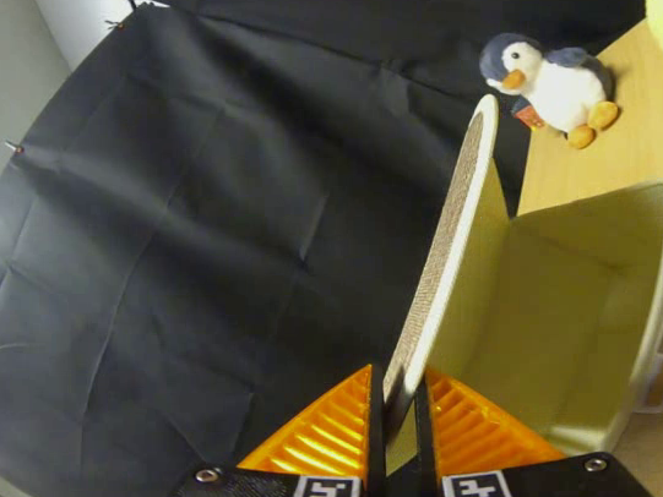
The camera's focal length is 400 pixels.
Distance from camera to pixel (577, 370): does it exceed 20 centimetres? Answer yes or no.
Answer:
Yes.
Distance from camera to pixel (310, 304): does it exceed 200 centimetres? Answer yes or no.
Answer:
No.
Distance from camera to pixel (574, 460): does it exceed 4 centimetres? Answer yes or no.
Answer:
Yes.
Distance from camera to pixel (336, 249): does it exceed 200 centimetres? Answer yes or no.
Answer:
No.
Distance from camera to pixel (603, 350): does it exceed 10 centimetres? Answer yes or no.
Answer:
Yes.
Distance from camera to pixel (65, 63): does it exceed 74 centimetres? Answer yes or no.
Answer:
Yes.
